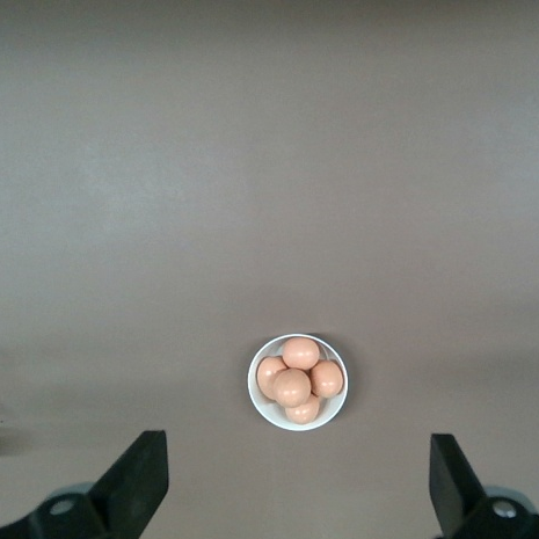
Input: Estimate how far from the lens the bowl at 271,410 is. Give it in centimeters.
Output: Somewhere near 54.2 centimeters.
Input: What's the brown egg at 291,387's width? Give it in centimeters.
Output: Something like 4.4 centimeters.
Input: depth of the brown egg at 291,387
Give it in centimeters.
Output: 51.1 centimeters.
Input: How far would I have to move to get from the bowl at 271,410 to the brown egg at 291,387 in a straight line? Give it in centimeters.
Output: Around 5.4 centimeters, point to point.
